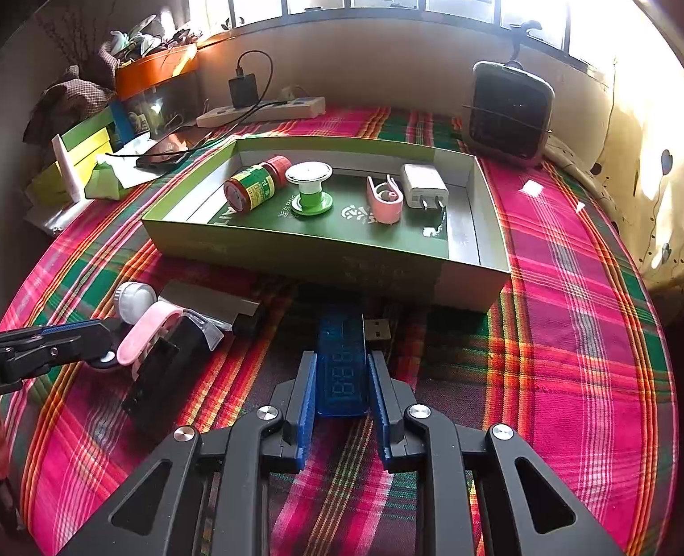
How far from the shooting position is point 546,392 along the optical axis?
10.8 centimetres

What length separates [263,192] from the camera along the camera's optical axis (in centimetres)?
20.4

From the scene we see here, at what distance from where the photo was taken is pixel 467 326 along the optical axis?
0.139 m

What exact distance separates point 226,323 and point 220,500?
0.101 m

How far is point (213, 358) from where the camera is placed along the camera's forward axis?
0.131 metres

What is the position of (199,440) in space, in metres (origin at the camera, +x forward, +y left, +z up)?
(0.062, 0.041, -0.047)

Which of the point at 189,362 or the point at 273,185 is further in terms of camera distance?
the point at 273,185

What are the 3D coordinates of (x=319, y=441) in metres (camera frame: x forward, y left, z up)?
(0.104, 0.010, -0.071)

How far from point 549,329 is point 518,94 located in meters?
0.281

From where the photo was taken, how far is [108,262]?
190 mm

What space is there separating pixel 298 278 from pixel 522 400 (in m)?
0.144

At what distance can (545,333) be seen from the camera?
0.132 m

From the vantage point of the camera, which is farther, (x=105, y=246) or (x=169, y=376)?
(x=105, y=246)

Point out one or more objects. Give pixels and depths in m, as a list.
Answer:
- power strip (260, 111): 0.410 m
- blue translucent USB meter (343, 362): 0.115 m
- grey flat box (207, 304): 0.142 m
- black speaker (510, 109): 0.241 m
- green tray (322, 255): 0.143 m
- green spool (310, 188): 0.191 m

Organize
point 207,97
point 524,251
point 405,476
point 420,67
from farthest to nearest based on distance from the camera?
point 207,97 > point 420,67 > point 524,251 > point 405,476

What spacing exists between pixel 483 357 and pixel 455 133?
1.230ft

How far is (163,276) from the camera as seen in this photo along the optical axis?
172 millimetres

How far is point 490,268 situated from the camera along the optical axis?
120 millimetres
